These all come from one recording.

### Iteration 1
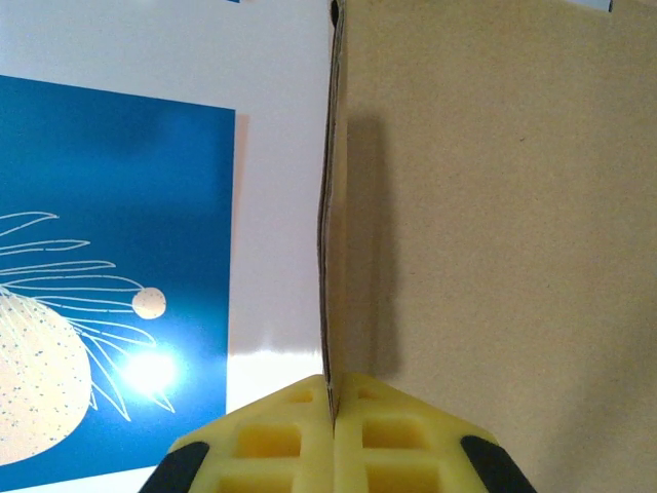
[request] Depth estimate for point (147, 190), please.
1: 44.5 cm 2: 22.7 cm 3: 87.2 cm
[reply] 1

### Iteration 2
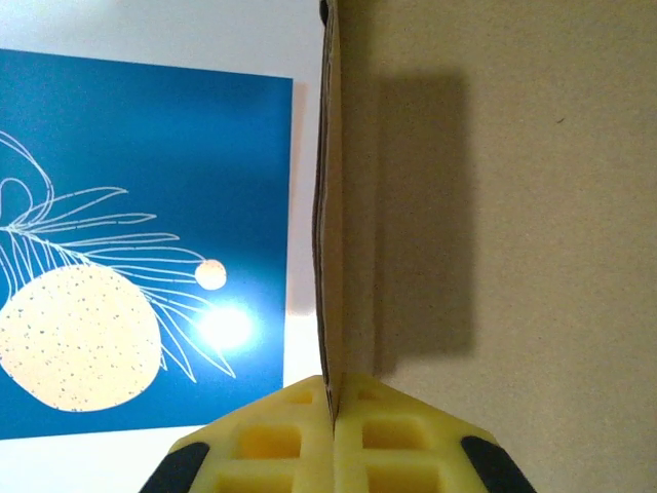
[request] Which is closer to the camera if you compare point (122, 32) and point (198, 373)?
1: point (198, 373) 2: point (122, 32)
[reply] 2
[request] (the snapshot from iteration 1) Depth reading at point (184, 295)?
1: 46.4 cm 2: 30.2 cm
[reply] 1

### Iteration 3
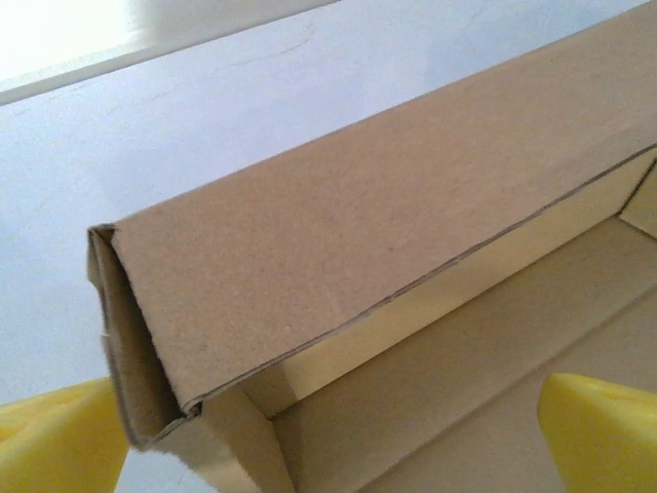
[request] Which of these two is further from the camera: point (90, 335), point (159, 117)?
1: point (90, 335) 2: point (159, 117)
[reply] 2

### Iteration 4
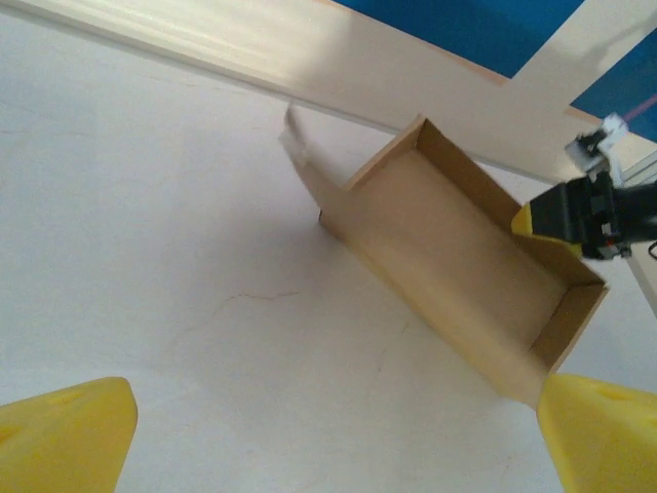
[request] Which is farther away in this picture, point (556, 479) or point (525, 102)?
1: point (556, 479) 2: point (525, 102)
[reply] 2
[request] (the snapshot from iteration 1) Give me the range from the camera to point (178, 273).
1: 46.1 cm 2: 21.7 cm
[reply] 1
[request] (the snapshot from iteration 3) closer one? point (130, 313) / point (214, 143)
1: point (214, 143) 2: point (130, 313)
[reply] 2

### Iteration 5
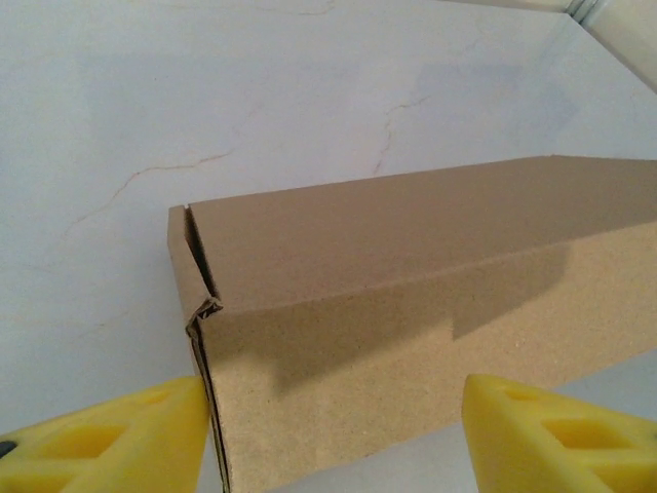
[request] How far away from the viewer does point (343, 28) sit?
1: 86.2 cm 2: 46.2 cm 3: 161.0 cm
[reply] 2
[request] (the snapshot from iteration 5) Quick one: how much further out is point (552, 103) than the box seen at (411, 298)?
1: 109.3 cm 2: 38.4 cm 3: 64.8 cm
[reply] 2
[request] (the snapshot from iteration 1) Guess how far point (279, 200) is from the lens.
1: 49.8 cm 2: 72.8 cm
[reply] 1
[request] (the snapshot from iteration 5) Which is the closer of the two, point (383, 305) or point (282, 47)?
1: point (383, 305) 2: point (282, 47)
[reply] 1
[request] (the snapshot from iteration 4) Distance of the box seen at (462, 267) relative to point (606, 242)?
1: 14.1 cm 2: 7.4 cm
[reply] 1
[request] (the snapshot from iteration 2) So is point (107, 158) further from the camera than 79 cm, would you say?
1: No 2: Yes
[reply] 1
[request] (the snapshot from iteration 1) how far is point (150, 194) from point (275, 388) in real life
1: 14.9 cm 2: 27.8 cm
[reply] 2
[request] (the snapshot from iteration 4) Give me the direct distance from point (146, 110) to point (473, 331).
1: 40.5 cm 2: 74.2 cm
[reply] 1
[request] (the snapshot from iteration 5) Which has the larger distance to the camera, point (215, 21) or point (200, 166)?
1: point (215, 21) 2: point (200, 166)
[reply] 1
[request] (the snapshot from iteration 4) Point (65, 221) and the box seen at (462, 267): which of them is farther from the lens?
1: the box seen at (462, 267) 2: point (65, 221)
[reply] 1
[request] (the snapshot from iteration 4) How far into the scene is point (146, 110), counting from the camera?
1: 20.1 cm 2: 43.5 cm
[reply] 2
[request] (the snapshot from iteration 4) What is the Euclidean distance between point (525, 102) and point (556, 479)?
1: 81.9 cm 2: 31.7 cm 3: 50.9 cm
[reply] 3
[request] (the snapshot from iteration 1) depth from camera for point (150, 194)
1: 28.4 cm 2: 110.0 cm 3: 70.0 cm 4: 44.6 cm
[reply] 4
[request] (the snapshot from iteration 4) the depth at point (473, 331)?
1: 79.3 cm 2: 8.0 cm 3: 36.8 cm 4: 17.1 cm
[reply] 3
